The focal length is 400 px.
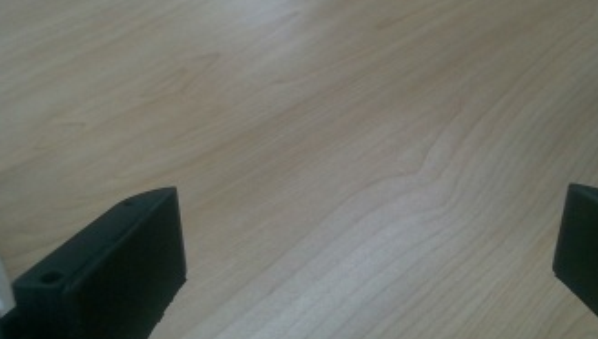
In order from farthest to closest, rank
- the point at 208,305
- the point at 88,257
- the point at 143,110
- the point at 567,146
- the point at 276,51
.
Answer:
the point at 276,51 > the point at 143,110 > the point at 567,146 > the point at 208,305 > the point at 88,257

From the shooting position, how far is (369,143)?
241mm

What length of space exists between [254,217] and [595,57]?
26.5 centimetres

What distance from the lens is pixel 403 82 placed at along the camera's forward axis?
265 millimetres

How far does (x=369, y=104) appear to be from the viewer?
0.842ft

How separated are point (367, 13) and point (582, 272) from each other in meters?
0.268

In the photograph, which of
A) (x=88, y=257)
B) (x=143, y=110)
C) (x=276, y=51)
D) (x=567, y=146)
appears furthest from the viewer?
(x=276, y=51)

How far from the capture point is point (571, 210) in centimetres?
8.1

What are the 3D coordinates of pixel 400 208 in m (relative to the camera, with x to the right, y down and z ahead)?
(0.056, 0.022, 0.216)

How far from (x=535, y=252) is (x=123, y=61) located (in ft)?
0.954

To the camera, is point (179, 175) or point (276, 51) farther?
point (276, 51)

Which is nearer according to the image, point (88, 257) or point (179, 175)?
point (88, 257)

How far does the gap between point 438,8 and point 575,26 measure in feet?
0.342

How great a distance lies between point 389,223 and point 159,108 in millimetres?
164

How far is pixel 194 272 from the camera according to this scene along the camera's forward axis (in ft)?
0.670

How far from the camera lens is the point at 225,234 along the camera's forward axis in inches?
8.44

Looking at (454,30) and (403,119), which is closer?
(403,119)

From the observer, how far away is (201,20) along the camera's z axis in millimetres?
309

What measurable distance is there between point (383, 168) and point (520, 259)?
0.087 metres

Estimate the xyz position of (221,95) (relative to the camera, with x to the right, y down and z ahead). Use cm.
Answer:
(-5.1, -4.9, 26.7)

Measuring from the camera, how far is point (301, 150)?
241 millimetres

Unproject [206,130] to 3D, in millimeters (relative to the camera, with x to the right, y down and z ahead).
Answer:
(-57, -24, 253)

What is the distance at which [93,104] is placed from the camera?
269mm
